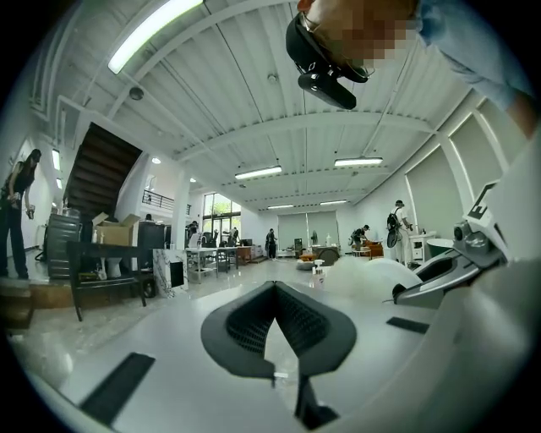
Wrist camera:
The depth of pixel (161, 167) is 544 centimeters.
The depth of pixel (215, 198) is 586 centimeters.
The depth of pixel (259, 211) is 557 centimeters.
The depth of pixel (261, 176) is 378 centimeters.
The depth of pixel (202, 162) is 281 centimeters.
The depth of pixel (297, 233) is 508 centimeters.
In the real scene, pixel (161, 167) and pixel (259, 211) are separated by 615 centimeters, point to point.
